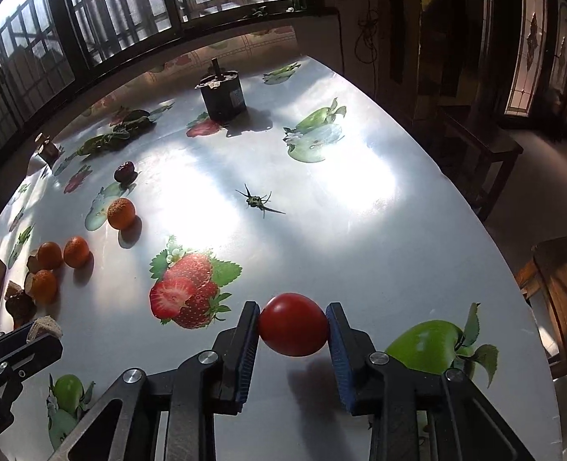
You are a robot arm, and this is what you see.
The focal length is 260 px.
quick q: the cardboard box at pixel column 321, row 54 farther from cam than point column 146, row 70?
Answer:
Cardboard box not found
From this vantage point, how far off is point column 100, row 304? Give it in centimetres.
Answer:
17.3
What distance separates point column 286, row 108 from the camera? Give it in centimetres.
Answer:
32.3
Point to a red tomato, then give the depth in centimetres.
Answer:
column 293, row 325, 10.2 cm
